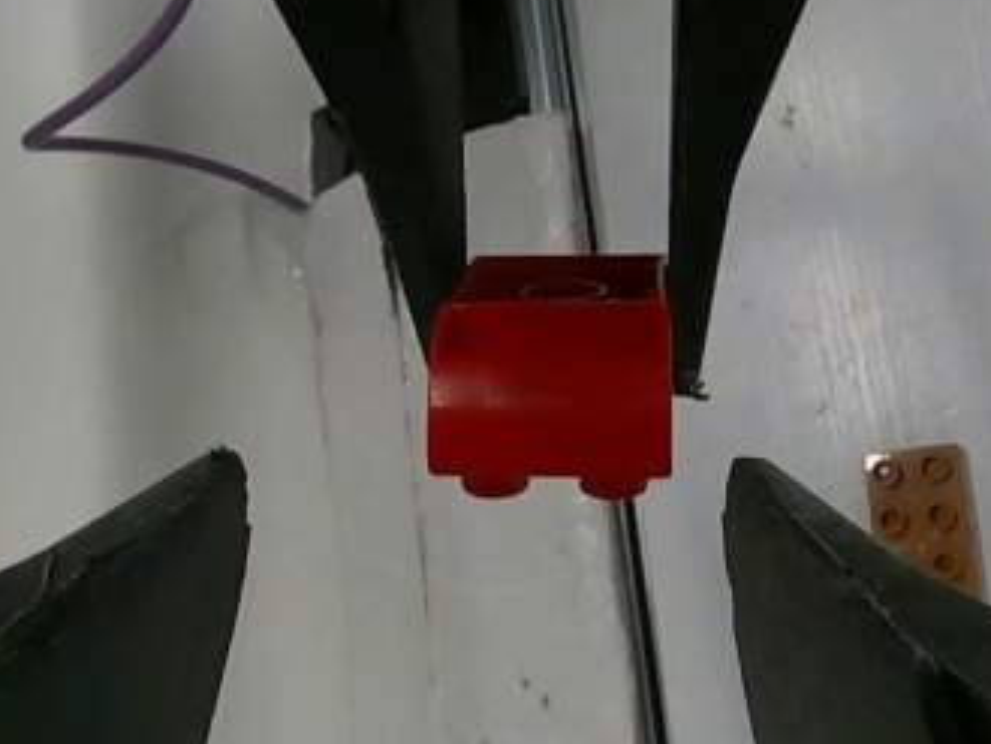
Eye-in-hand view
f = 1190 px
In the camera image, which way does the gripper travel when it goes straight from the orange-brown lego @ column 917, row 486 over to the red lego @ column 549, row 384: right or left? left
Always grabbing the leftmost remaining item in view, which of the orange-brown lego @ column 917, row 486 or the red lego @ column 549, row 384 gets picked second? the orange-brown lego
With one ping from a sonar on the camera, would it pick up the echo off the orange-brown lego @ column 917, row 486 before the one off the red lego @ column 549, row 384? no
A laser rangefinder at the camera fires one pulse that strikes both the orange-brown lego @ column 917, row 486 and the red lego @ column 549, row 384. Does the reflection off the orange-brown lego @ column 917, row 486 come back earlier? no
